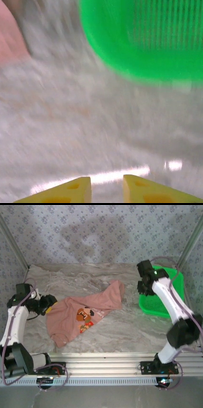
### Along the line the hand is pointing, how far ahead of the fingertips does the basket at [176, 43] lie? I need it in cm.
18.3 centimeters in the pointing direction.

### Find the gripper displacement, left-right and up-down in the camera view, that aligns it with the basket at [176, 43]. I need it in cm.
Move 9.1 centimeters right and 5.4 centimeters up to align with the basket at [176, 43].

